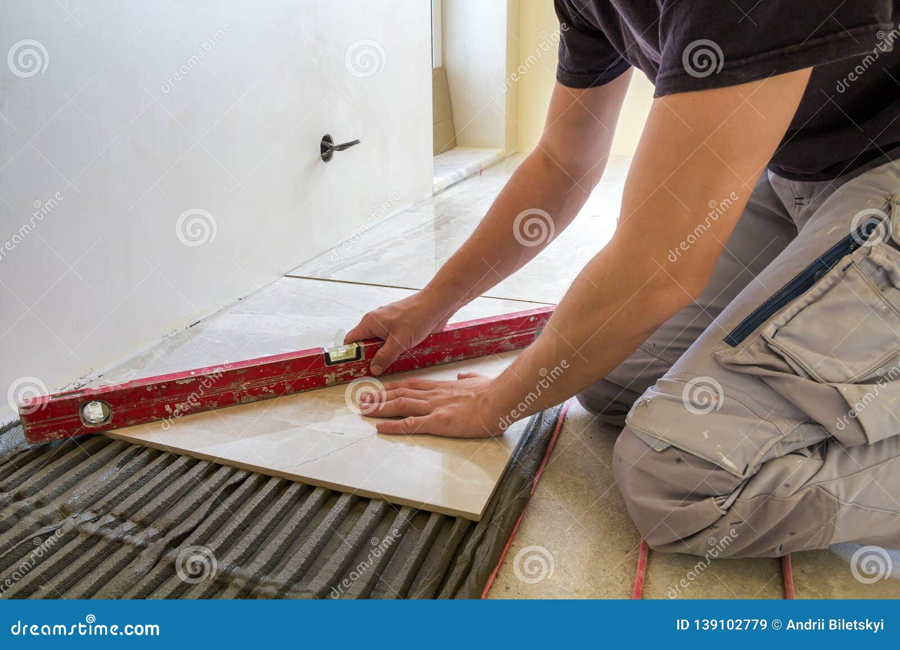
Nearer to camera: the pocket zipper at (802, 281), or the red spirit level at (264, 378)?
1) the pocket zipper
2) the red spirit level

1)

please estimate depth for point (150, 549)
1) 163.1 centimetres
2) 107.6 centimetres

2)

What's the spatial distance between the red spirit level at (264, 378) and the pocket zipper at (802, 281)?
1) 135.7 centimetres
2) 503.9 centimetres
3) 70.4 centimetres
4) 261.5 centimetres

3)

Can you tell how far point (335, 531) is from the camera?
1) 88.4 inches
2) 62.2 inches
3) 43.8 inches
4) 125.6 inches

3)

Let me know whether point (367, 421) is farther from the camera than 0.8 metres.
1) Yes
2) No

1)

